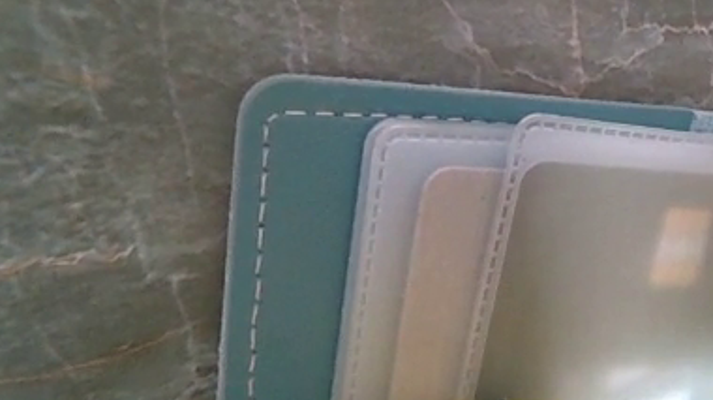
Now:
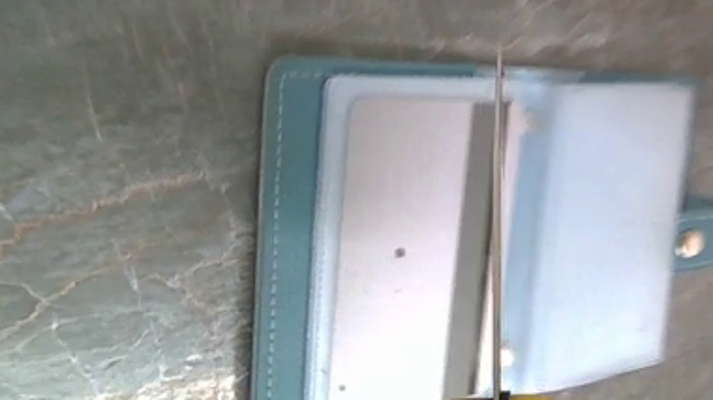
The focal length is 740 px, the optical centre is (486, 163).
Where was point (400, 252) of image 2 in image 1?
out of view
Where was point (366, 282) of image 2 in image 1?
out of view
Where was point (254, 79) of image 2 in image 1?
[256, 67]
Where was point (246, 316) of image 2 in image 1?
out of view
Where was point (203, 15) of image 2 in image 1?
out of view
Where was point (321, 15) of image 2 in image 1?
out of view
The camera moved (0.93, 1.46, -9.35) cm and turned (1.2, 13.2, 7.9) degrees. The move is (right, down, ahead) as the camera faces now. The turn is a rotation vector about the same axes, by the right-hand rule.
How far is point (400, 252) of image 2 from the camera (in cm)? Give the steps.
Match in image 1: out of view, so can't triangulate
Depth ≈ 18.7 cm
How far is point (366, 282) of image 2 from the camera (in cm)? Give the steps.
Match in image 1: out of view, so can't triangulate
Depth ≈ 18.1 cm
